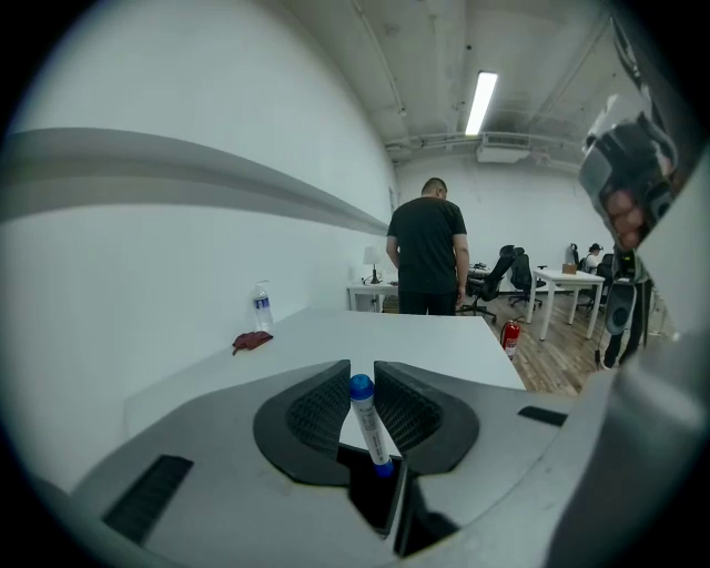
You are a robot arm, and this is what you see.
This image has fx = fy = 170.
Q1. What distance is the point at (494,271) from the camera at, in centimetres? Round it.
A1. Roughly 157 cm.

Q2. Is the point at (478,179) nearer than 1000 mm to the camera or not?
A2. No.

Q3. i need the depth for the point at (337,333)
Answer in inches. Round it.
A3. 25 in or so.

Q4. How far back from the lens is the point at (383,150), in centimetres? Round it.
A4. I'd say 216 cm.

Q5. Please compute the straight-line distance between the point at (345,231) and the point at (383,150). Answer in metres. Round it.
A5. Best guess: 1.87 m.

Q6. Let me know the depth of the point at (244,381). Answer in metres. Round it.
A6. The depth is 0.37 m.

